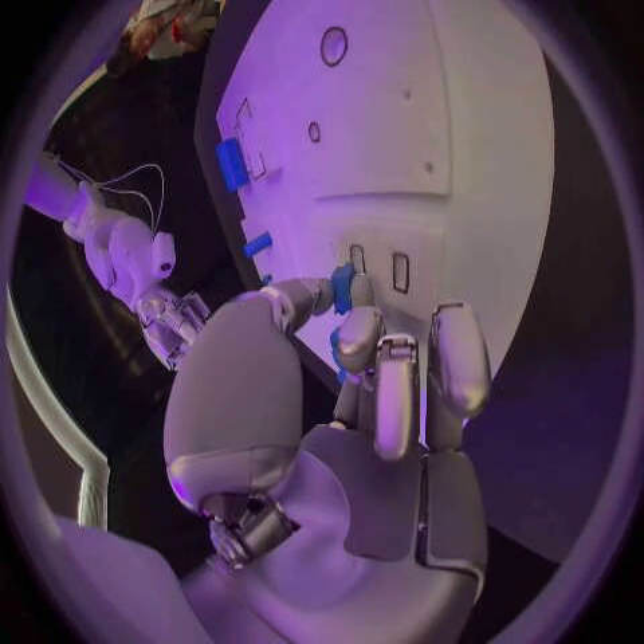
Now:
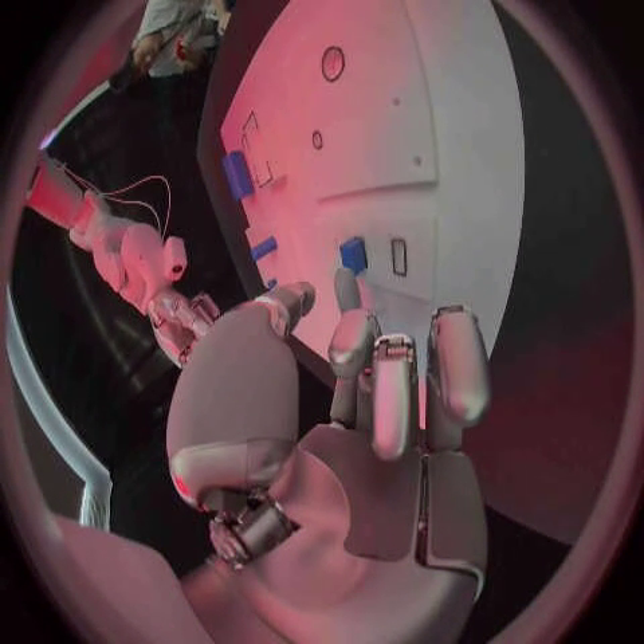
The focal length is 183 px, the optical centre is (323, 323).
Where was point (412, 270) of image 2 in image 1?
[414, 287]
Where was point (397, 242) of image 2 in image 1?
[399, 256]
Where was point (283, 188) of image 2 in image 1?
[278, 182]
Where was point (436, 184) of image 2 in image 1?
[449, 197]
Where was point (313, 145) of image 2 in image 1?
[309, 138]
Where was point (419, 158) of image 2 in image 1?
[430, 165]
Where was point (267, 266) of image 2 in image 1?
[263, 262]
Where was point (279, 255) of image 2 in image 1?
[274, 252]
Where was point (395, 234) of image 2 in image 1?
[397, 247]
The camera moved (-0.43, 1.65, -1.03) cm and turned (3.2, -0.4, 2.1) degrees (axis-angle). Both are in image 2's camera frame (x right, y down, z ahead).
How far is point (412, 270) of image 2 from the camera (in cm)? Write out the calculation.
In image 1: (414, 287)
Lens distortion: too large to triangulate
Depth ≈ 12.2 cm
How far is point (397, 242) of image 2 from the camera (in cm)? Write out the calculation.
In image 1: (399, 256)
Lens distortion: too large to triangulate
Depth ≈ 12.0 cm
